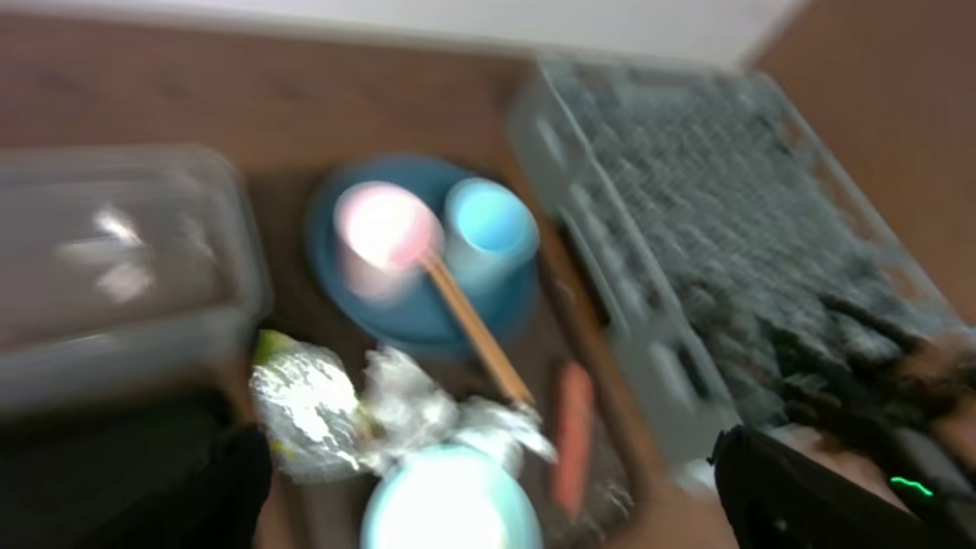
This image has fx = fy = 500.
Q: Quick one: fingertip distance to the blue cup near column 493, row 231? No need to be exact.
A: The fingertips are 0.37 m from the blue cup near column 493, row 231.
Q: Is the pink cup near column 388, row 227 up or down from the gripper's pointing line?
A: In the gripper's frame, the vertical direction toward the pink cup near column 388, row 227 is down.
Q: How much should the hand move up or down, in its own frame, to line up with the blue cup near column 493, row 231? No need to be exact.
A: The TCP, moving up or down in the end effector's frame to center on the blue cup near column 493, row 231, needs to go 0.09 m down.
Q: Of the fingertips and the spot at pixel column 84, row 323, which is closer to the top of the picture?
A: The spot at pixel column 84, row 323 is closer to the top edge than the fingertips.
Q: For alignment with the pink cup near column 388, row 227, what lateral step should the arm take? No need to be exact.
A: I'd say 0.09 m left.
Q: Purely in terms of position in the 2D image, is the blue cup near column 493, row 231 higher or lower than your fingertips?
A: The blue cup near column 493, row 231 is higher in the 2D image.
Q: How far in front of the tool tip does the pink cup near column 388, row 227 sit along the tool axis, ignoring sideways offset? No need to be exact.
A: Approximately 0.31 m.
